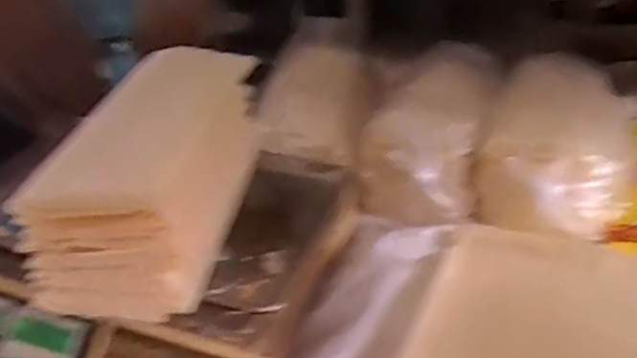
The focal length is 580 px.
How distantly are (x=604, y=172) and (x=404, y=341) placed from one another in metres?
0.28

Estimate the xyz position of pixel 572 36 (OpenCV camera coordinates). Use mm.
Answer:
(612, -343, 1378)

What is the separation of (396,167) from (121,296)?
13.64 inches

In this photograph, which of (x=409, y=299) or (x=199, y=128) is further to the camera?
(x=409, y=299)

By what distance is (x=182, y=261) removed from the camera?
0.42 meters

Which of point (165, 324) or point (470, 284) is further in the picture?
point (470, 284)

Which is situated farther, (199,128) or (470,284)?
(470,284)

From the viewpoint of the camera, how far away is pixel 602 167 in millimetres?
584

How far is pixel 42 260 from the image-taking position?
432 millimetres

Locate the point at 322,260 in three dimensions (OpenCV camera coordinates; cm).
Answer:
(0.4, 7.8, 54.6)

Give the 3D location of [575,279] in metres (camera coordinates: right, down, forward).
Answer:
(0.247, 0.096, 0.552)

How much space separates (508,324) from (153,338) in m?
0.31

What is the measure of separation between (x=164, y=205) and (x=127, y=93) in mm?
154

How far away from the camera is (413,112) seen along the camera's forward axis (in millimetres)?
645

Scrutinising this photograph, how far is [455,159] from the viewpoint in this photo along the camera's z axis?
62.6 cm

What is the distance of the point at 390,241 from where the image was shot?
628mm

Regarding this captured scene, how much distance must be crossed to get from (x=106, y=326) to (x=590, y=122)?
505 millimetres

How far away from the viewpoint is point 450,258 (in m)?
0.59

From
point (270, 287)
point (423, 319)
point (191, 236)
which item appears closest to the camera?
point (191, 236)

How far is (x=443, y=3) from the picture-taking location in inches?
51.58

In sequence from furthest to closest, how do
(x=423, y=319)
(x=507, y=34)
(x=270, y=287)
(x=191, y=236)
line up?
(x=507, y=34) → (x=423, y=319) → (x=270, y=287) → (x=191, y=236)

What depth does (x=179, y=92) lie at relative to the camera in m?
0.48

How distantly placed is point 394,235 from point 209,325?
25.3cm
